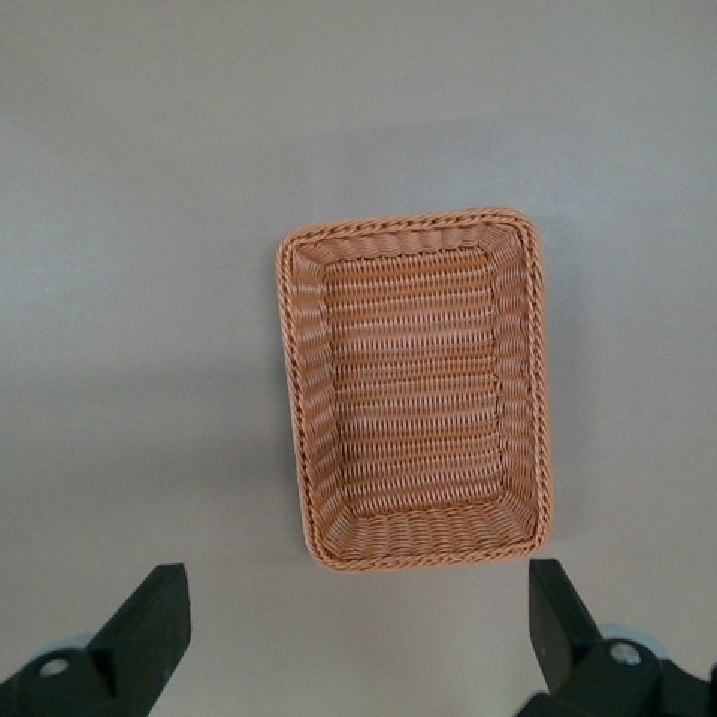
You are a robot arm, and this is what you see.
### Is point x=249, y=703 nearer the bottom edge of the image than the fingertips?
Yes.

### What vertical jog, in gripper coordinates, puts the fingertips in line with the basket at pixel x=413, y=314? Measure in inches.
Shift 2.2 in up.

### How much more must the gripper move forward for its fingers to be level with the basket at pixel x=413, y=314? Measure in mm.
Approximately 437 mm.

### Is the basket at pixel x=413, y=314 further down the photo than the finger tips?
No.

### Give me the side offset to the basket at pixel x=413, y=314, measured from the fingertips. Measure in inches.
Close to 1.2 in to the right.

